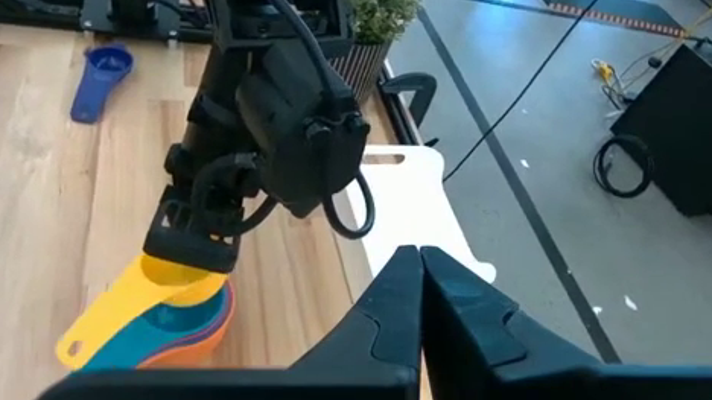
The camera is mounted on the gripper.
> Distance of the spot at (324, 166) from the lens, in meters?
0.263 meters
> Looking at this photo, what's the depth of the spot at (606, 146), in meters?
2.260 meters
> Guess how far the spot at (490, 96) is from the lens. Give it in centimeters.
250.5 centimeters
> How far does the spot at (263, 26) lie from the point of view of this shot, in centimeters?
26.7 centimeters
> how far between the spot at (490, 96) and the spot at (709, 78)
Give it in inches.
37.8 inches
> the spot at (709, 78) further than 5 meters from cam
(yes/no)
no
